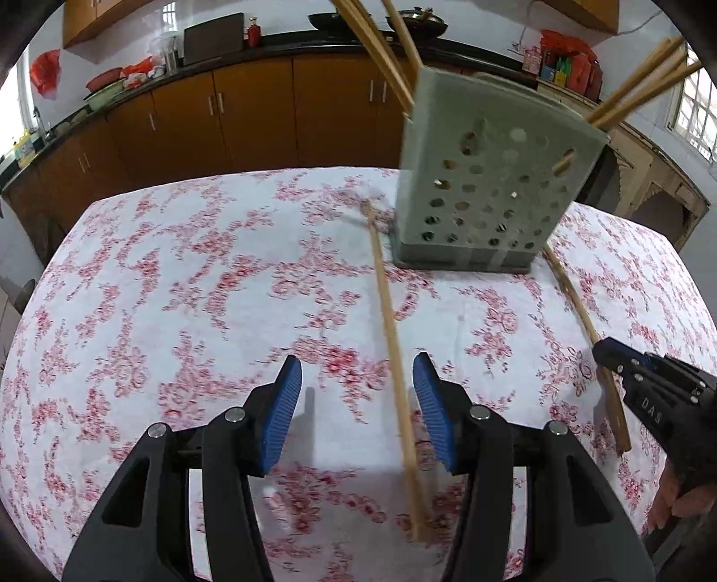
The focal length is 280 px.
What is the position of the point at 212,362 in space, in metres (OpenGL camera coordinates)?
(-0.093, -0.046, -0.154)

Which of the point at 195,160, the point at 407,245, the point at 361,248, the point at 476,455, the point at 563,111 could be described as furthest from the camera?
the point at 195,160

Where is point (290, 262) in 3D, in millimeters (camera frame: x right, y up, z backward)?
(-52, 22, -208)

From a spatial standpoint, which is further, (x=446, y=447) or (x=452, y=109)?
(x=452, y=109)

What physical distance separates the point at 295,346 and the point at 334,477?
82 mm

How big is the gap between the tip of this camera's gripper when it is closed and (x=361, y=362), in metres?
0.03

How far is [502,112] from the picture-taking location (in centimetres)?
10.7

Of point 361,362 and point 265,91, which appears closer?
point 361,362

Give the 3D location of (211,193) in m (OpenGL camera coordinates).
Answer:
(-0.164, 0.110, -0.265)

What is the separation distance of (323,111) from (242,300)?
1240 millimetres

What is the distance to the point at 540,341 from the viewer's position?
173mm

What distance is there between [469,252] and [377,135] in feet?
4.10

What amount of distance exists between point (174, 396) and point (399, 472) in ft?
0.46

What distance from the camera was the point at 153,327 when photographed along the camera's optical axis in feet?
0.54

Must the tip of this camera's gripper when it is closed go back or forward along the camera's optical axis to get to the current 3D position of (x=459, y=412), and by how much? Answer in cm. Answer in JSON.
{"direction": "back", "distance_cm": 5.2}

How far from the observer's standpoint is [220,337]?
0.17 meters

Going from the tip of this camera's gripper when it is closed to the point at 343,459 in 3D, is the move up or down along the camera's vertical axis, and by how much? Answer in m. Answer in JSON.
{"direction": "down", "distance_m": 0.054}

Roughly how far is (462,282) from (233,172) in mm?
1491

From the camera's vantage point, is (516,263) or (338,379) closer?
(338,379)

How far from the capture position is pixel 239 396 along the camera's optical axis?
0.470ft

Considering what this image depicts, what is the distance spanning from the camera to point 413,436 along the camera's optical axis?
5.31 inches

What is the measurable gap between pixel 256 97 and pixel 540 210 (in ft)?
4.35

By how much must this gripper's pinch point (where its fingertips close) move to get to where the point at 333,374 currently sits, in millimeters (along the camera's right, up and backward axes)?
(-14, -14, -26)

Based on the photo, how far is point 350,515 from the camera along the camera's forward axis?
4.19 inches

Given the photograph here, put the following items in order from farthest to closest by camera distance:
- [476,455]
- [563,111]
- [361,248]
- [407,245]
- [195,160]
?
[195,160], [361,248], [407,245], [563,111], [476,455]

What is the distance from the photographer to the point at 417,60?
128 mm

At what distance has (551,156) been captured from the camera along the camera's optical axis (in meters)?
0.12
